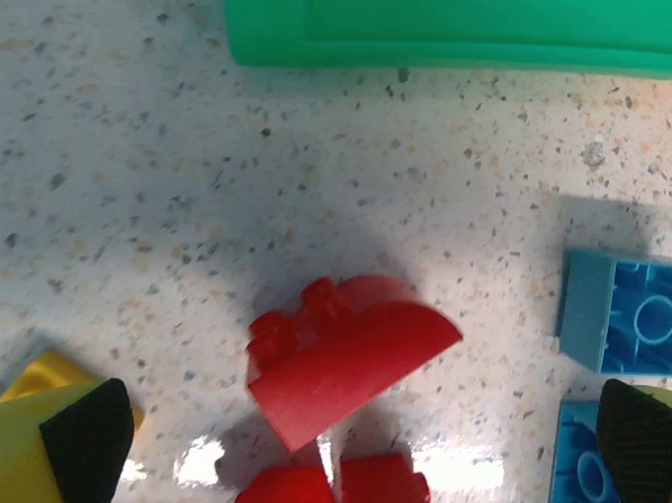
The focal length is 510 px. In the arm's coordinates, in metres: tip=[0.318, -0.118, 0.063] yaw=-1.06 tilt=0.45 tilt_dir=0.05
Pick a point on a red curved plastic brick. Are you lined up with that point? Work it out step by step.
Red curved plastic brick: pixel (338, 367)
Where the gripper would land: (343, 365)
Error right in the image ~ 0.000 m
Error up in the image ~ -0.001 m
Image right, in the arm's axes = (cos(yaw), sin(yaw)) = (cos(-1.06), sin(-1.06)) = (0.489, -0.872)
Image up, in the arm's axes = (-sin(yaw), cos(yaw)) = (0.872, 0.489)
Move = error right * image right + error up * image up = 0.000 * (0.489, -0.872) + (-0.001) * (0.872, 0.489) = (-0.001, 0.000) m
Goal = tip + move = (0.318, -0.118) + (-0.001, 0.000) = (0.317, -0.118) m
Length of the move = sqrt((-0.001)**2 + 0.000**2) = 0.001 m
Lined up (within 0.02 m)? 0.001 < 0.02, so yes
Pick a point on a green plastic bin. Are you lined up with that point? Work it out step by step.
Green plastic bin: pixel (463, 0)
Where the gripper would land: (343, 365)
Error right in the image ~ 0.023 m
Error up in the image ~ 0.079 m
Image right, in the arm's axes = (cos(yaw), sin(yaw)) = (cos(-1.06), sin(-1.06)) = (0.489, -0.872)
Image up, in the arm's axes = (-sin(yaw), cos(yaw)) = (0.872, 0.489)
Move = error right * image right + error up * image up = 0.023 * (0.489, -0.872) + 0.079 * (0.872, 0.489) = (0.080, 0.019) m
Goal = tip + move = (0.318, -0.118) + (0.080, 0.019) = (0.398, -0.099) m
Length of the move = sqrt(0.080**2 + 0.019**2) = 0.082 m
Lined up (within 0.02 m)? 0.082 >= 0.02, so no
